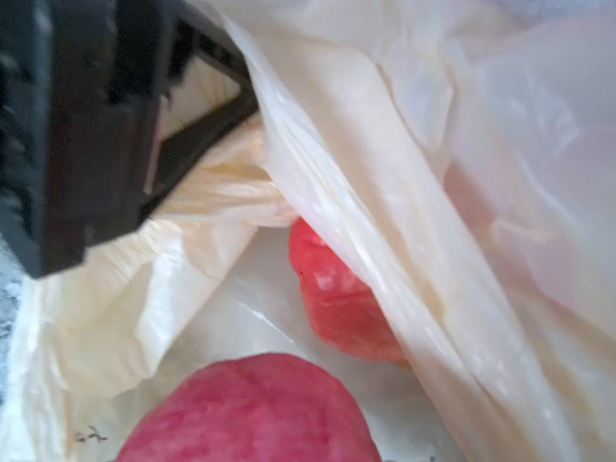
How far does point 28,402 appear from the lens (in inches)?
4.77

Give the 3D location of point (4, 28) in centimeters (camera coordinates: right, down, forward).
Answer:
(-5.8, -3.6, 7.3)

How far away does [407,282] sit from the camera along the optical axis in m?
0.109

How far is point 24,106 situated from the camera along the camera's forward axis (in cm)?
7.7

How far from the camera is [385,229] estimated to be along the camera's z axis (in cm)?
11.1

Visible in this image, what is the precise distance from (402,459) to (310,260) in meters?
0.101

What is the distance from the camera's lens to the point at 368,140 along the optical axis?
0.375ft

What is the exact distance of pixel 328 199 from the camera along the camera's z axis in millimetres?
110

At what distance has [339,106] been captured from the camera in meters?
0.116

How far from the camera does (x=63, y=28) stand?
0.225ft

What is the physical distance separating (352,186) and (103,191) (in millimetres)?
62

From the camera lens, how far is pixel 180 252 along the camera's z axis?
148 mm

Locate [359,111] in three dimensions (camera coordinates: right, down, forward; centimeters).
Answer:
(1.3, -3.0, 11.5)

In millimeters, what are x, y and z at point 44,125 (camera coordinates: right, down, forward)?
(-52, -19, 75)
